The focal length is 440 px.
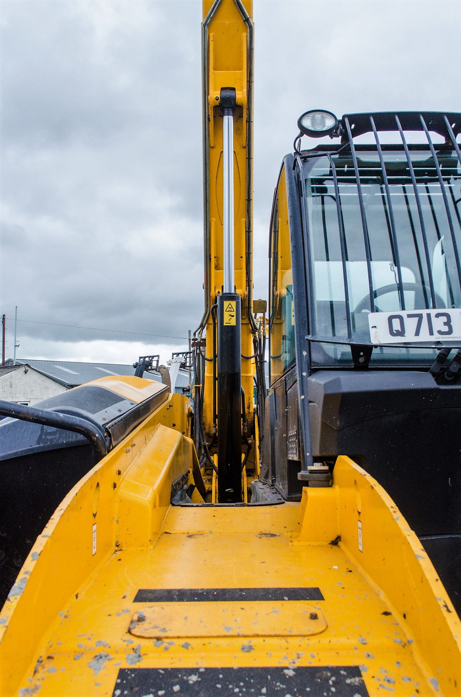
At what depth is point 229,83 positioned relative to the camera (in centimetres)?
384

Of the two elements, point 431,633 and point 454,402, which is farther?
point 454,402

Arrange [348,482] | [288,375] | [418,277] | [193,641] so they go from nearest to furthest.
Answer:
[193,641] < [348,482] < [418,277] < [288,375]

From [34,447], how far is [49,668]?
39.5 inches

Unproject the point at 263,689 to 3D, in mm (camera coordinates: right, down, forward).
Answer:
(79, 809, 1052)

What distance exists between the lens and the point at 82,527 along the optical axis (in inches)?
58.9

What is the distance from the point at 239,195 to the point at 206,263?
0.75 meters

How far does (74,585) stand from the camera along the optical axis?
4.62 ft

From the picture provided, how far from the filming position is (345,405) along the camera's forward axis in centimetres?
182

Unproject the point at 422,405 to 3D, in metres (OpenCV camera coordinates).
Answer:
(0.78, 0.23, 1.80)

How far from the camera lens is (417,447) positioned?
1.81 m

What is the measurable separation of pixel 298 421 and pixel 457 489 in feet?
2.41

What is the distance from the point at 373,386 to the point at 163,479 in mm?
1086

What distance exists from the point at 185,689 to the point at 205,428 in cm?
421

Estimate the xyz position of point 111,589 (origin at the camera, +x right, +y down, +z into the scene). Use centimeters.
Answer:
(-39, 80, 147)

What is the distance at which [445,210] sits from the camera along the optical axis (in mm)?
2115

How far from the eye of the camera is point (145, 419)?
9.36ft

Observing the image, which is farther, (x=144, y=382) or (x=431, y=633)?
(x=144, y=382)

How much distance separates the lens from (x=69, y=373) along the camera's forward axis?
3142cm

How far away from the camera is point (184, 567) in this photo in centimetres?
163

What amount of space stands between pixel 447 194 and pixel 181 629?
220 centimetres

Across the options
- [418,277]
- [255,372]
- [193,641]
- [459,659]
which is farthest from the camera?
[255,372]
